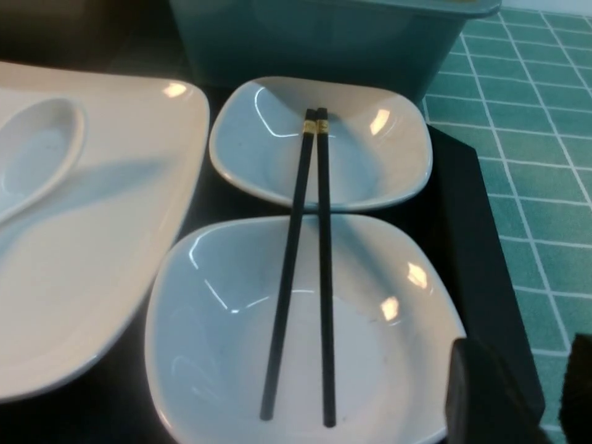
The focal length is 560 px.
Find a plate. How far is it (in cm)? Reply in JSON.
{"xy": [398, 325], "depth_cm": 26.2}
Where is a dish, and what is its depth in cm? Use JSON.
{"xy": [33, 298], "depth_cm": 25.7}
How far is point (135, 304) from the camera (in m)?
0.24
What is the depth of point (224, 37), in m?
0.36
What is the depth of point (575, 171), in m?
0.39
